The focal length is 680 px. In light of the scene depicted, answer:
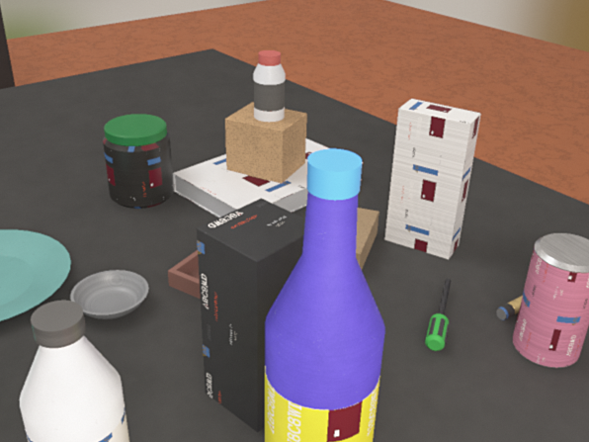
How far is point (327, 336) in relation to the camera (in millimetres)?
398

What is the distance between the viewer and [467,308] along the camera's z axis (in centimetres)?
75.8

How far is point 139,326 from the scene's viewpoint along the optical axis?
0.716 meters

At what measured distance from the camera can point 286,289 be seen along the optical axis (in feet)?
1.363

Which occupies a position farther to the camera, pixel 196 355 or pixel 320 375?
pixel 196 355

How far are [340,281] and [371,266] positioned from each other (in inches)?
17.16

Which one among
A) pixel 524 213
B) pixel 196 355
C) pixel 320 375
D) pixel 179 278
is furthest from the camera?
pixel 524 213

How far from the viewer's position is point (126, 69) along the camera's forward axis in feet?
4.776

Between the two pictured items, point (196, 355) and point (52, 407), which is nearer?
point (52, 407)

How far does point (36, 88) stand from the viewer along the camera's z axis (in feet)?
4.395

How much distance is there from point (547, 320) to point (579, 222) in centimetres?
33.3

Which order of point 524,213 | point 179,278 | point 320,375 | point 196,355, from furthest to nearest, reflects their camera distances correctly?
point 524,213 > point 179,278 > point 196,355 > point 320,375

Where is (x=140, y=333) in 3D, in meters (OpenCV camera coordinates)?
(-0.159, 0.117, 0.707)

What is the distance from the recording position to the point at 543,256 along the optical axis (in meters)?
0.632

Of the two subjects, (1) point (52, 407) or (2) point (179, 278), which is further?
(2) point (179, 278)

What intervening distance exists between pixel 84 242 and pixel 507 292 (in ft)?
1.700

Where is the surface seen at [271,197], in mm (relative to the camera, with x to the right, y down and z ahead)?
(-31, -32, 911)

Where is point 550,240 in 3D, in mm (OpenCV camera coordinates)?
(247, 19, 652)

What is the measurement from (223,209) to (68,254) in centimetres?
20.8

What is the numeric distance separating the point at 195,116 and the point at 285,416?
879 millimetres

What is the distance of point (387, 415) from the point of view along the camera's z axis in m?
0.616

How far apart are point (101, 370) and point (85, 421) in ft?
0.104

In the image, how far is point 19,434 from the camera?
58.8 centimetres
